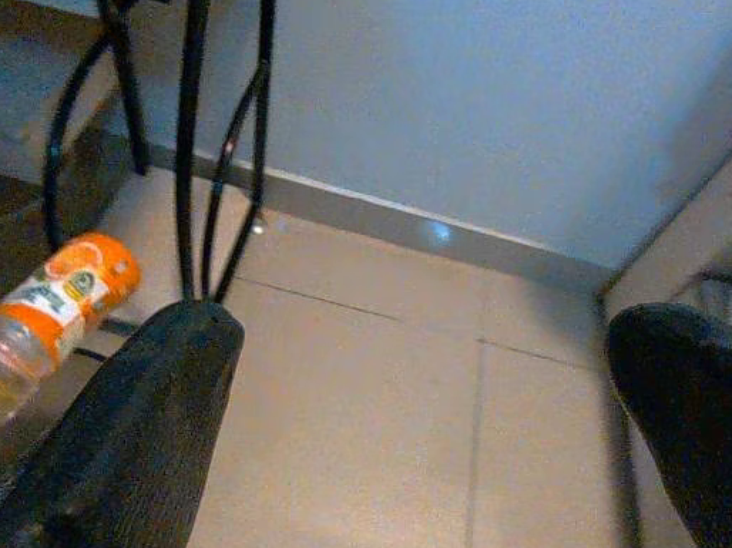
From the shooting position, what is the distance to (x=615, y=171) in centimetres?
92.4

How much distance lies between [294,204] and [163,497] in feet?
3.519

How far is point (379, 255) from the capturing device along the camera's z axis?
111.9 cm

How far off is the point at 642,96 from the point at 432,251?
476mm

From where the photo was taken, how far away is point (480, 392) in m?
0.967

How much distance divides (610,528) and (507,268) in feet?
1.632

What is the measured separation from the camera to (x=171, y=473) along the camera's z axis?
74mm

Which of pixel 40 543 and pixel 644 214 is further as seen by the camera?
pixel 644 214

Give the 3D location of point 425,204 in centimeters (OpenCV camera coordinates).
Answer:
(11.1, -12.8, 106.9)

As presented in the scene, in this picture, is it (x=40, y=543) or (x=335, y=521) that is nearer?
(x=40, y=543)

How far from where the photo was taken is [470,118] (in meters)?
0.905

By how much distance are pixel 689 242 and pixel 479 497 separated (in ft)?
1.679

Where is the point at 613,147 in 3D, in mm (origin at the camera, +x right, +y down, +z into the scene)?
(389, -199, 893)

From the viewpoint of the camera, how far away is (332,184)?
108.1cm

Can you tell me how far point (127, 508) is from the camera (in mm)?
63

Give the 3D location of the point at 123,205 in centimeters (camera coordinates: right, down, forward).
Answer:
(-40.7, -11.4, 97.7)

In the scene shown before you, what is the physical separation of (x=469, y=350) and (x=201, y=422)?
0.958 m

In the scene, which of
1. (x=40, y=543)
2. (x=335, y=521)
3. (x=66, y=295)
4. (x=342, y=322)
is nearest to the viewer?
(x=40, y=543)

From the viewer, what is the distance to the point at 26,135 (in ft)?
2.293

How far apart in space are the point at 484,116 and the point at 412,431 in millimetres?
510

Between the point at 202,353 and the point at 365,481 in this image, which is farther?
the point at 365,481

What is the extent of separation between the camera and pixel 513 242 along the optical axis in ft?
3.589

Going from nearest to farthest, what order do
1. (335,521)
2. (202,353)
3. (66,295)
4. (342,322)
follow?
(202,353)
(66,295)
(335,521)
(342,322)
